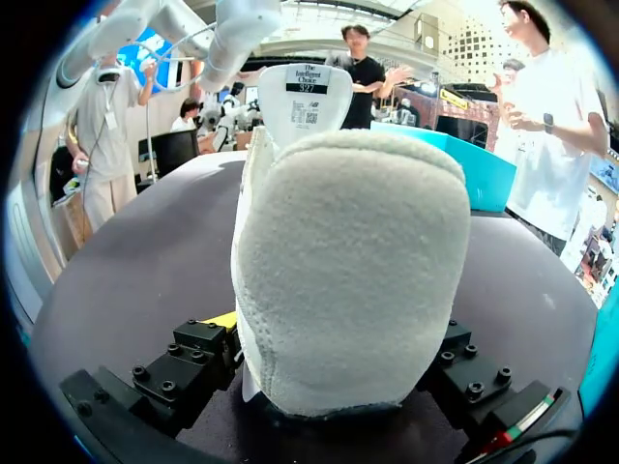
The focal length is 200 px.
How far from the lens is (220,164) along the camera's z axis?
1.762ft

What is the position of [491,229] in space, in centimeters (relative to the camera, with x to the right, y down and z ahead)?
(32.5, -1.6, 29.2)

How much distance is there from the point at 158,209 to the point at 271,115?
284mm

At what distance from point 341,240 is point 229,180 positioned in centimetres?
42.8

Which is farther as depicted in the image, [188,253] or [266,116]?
[188,253]

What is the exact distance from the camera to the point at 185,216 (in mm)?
255

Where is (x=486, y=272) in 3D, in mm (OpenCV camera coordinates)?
(199, 42, 188)

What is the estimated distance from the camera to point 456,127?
3.96m

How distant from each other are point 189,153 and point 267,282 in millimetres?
1643

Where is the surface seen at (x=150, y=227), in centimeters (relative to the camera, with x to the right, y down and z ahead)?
(-25.5, -1.5, 22.1)

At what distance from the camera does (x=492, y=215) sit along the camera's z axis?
36.2 cm

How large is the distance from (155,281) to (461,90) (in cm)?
716.5

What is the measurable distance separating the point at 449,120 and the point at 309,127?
5.97 meters

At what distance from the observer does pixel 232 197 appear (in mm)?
317

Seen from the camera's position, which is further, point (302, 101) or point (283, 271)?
point (302, 101)

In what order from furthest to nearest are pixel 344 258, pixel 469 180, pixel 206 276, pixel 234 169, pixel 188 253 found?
pixel 234 169, pixel 469 180, pixel 188 253, pixel 206 276, pixel 344 258

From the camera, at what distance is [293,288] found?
0.05m

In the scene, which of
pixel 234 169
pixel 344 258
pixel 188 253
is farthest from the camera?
pixel 234 169

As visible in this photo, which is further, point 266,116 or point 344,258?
point 266,116

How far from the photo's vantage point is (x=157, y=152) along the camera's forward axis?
1.07 m

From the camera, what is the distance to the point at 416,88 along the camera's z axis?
4.10m

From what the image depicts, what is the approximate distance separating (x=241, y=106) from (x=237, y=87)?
0.52m

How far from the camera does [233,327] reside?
79mm
